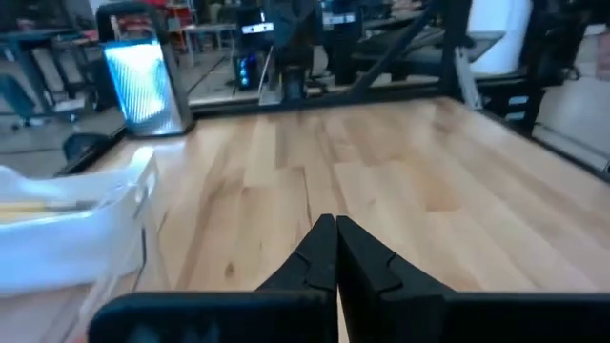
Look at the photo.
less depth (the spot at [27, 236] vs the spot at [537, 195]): the spot at [27, 236]
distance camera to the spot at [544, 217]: 31 cm
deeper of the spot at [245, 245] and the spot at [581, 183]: the spot at [581, 183]
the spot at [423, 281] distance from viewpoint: 6 cm
